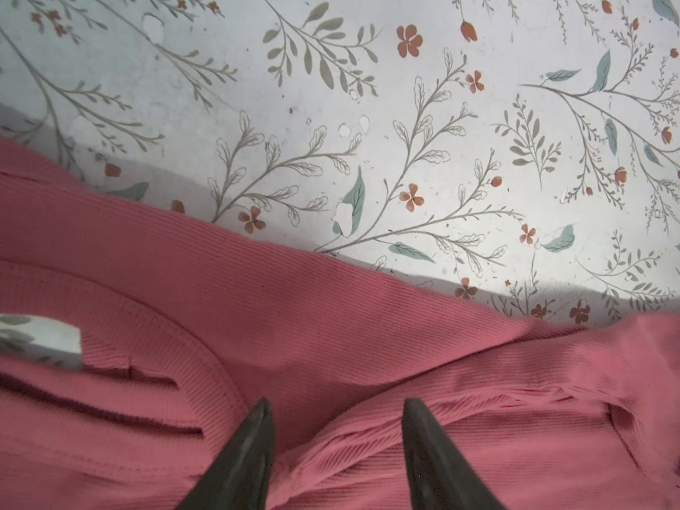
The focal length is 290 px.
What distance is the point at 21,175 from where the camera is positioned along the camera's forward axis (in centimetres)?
10.8

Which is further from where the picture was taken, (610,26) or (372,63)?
(610,26)

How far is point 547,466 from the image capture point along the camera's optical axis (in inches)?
7.05

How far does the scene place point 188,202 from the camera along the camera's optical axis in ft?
0.43

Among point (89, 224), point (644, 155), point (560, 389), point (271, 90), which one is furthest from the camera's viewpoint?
point (644, 155)

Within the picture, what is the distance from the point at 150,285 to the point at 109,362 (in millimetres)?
35

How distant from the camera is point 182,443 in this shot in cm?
12.5

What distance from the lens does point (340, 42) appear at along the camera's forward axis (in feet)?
0.47

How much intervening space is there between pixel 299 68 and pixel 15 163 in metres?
0.12

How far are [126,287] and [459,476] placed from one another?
134 mm

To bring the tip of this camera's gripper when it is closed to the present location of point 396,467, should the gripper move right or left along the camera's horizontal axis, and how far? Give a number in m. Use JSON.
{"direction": "right", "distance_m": 0.028}

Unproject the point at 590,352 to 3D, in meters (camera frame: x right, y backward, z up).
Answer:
(0.150, -0.168, -0.054)

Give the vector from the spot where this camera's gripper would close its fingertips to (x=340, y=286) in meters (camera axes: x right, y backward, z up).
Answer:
(-0.001, -0.052, 0.035)

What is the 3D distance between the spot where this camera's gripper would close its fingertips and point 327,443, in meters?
0.05

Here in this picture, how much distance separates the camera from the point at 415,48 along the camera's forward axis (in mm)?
153

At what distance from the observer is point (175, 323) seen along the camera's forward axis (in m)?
0.13

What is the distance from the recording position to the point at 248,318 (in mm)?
133

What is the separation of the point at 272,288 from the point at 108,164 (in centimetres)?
8.6

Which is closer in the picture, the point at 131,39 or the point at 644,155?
the point at 131,39

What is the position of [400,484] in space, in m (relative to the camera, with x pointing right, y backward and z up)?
(0.032, -0.153, -0.114)

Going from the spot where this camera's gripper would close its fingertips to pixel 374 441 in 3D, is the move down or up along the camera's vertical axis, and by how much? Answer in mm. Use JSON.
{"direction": "down", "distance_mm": 35}

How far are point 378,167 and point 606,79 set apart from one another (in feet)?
0.56

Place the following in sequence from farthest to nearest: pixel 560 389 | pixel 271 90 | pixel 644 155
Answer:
pixel 644 155 > pixel 560 389 > pixel 271 90

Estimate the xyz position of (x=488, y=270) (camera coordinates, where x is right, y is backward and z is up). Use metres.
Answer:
(0.089, -0.170, -0.008)

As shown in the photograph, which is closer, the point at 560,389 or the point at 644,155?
the point at 560,389

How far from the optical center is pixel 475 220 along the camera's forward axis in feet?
0.55

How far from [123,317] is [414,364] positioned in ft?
0.45
